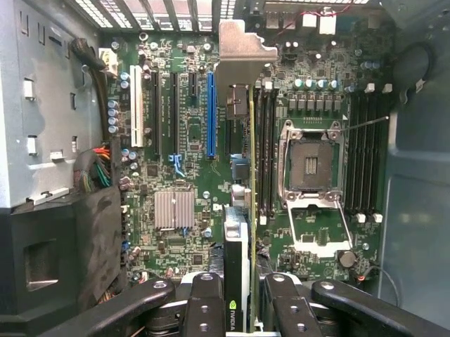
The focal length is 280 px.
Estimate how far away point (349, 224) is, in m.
0.333
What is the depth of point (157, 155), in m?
0.314
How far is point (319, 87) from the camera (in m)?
0.308
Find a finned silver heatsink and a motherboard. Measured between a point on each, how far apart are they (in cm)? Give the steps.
Finned silver heatsink: at (174, 206), depth ≈ 31.7 cm
Motherboard: at (186, 150), depth ≈ 31.5 cm
Offset in the image plane ≈ 6.6 cm
Depth offset = 31.7 - 31.5 = 0.2 cm
Total distance = √(offset in the image plane² + depth offset²) = √(6.6² + 0.2²) = 6.6 cm
